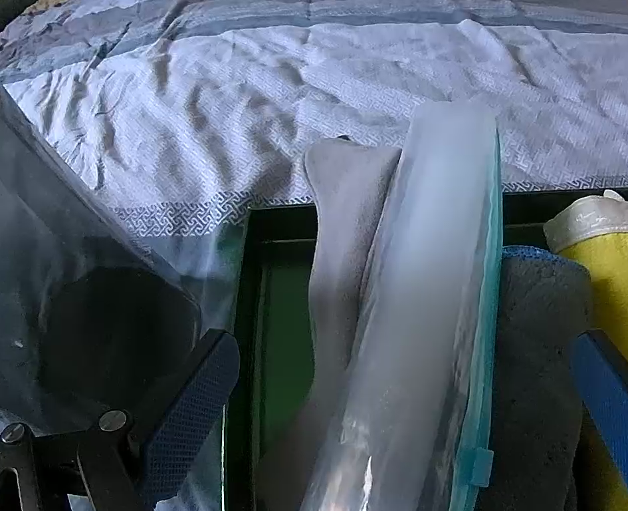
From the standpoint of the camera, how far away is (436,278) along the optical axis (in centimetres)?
16.8

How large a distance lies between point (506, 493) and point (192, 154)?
32.2 centimetres

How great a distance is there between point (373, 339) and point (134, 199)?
0.803 ft

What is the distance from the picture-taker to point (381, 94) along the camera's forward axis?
1.164 feet

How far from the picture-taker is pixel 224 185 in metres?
0.307

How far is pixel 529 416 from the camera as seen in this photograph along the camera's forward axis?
130 millimetres

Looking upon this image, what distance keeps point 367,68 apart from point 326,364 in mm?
314

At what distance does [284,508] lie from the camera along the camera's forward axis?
0.171 meters

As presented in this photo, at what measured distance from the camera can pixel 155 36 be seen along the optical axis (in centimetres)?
51.6

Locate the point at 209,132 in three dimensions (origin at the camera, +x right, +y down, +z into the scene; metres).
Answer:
(-0.096, -0.106, 0.351)

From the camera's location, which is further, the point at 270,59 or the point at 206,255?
the point at 270,59

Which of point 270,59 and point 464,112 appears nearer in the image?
point 464,112

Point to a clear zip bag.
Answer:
(418,341)

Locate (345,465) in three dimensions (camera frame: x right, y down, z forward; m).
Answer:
(0.008, 0.080, 0.143)

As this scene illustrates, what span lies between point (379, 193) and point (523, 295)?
0.288 feet

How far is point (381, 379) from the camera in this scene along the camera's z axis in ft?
0.505

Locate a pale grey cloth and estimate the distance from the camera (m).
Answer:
(343, 235), 0.204 m

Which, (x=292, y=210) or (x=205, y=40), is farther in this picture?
(x=205, y=40)

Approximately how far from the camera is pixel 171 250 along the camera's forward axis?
0.951 ft

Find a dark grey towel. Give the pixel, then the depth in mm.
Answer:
(531, 368), 141 mm
